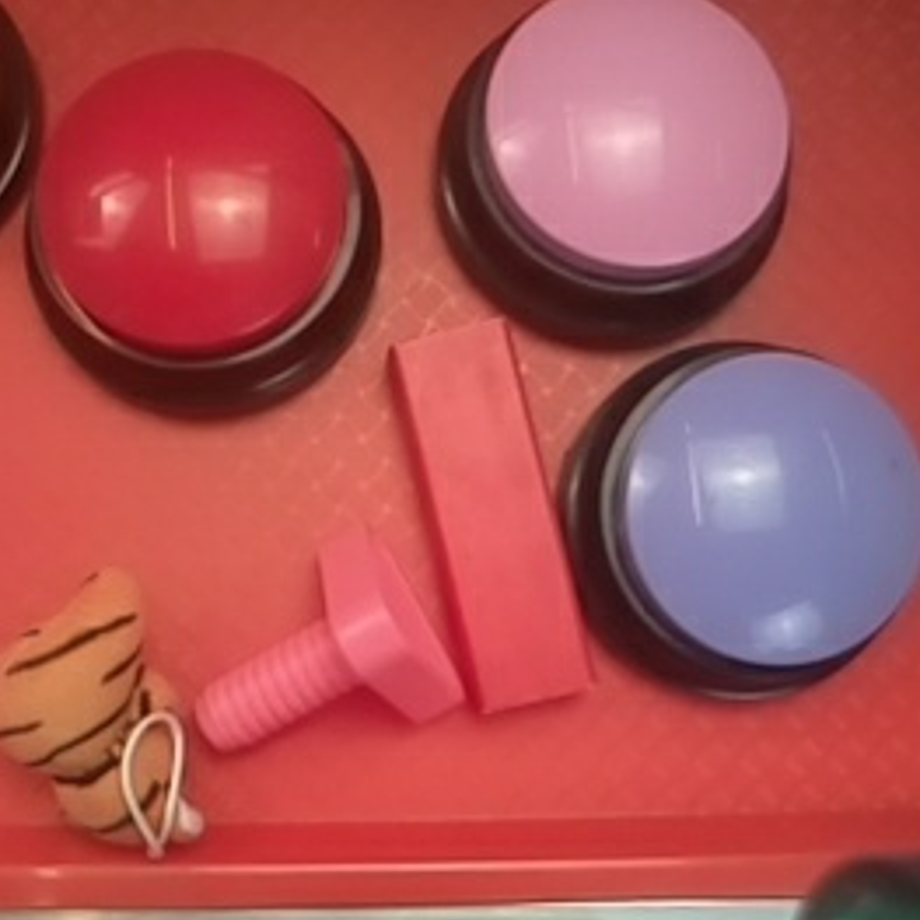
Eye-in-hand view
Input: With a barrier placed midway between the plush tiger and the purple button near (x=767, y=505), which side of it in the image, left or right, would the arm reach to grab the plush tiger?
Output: Left
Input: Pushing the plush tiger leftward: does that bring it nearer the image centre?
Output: No
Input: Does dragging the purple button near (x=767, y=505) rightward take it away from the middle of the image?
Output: Yes
